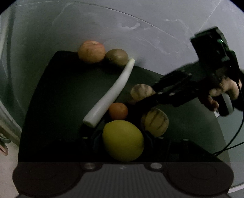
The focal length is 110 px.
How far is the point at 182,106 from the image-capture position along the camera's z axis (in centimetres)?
31.8

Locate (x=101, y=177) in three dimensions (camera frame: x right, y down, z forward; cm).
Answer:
(-1.2, 3.8, 5.1)

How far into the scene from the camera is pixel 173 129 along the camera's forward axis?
0.252 metres

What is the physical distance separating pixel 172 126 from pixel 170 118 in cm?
2.3

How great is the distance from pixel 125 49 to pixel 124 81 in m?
0.130

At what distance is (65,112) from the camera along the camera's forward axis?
0.174 m

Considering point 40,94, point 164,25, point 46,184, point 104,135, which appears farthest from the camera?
point 164,25

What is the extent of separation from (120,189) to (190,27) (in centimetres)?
39.7

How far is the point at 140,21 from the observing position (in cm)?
22.9

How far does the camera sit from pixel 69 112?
17.7 cm

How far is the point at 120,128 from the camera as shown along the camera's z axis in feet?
0.412

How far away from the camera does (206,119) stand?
13.82 inches

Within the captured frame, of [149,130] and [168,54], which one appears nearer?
[149,130]

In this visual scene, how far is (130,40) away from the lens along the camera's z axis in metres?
0.278

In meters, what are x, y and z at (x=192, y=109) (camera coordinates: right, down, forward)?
(0.231, 0.013, 0.336)

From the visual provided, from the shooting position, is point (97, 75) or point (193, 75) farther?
point (97, 75)

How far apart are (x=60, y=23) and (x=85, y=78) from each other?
166 millimetres

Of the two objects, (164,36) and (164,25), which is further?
(164,36)

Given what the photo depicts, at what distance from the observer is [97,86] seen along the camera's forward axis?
23.0 cm

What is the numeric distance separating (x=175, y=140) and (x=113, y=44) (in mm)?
298

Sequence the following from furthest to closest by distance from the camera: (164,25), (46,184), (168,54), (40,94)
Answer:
(168,54) > (164,25) > (40,94) > (46,184)

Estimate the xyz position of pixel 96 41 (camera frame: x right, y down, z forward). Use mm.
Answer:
(-66, -155, 238)

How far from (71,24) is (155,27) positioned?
0.714 feet
